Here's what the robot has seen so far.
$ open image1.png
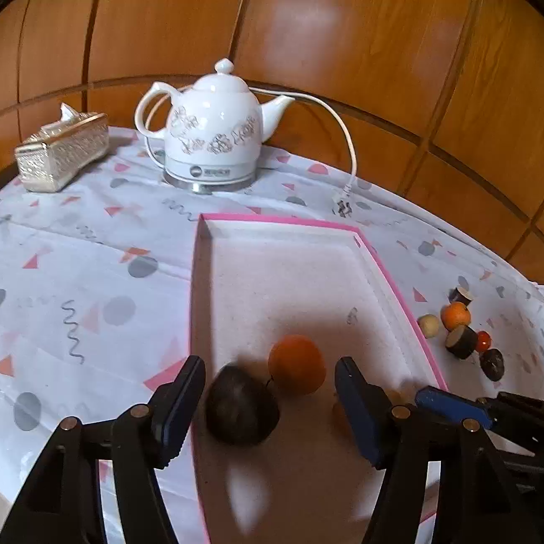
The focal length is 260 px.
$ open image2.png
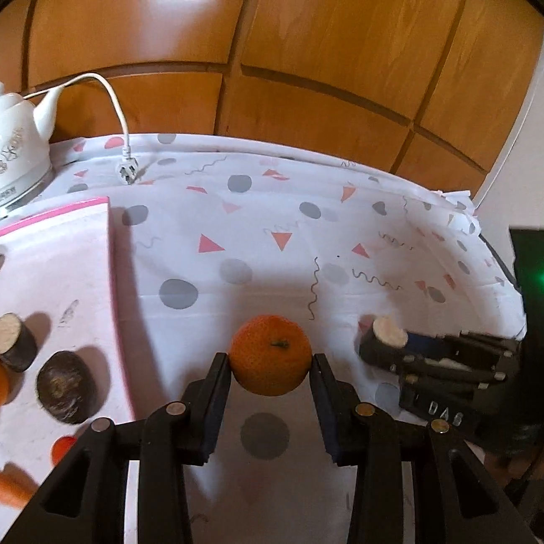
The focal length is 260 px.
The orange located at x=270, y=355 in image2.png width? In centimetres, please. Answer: 3.6 centimeters
